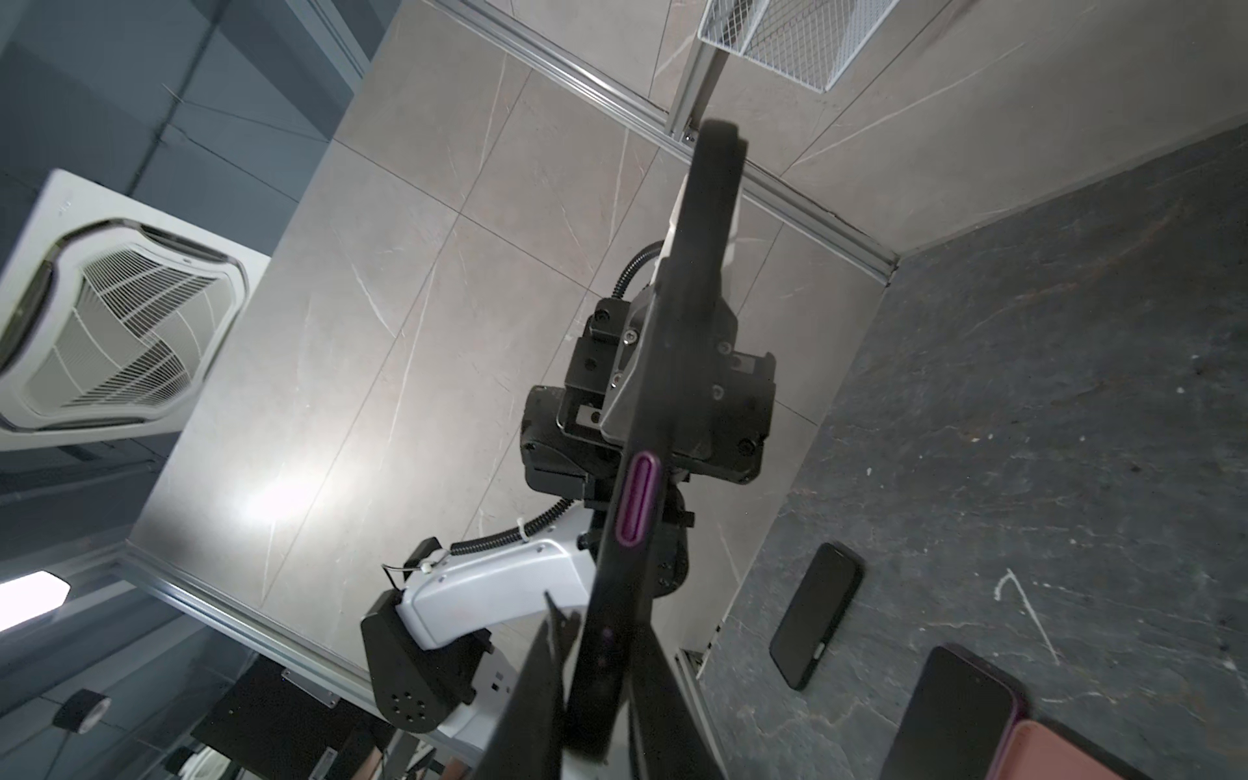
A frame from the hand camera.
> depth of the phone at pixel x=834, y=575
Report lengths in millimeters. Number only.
497
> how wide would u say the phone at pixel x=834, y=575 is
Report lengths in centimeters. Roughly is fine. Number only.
6
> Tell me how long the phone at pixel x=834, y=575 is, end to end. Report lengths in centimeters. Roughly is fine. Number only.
15
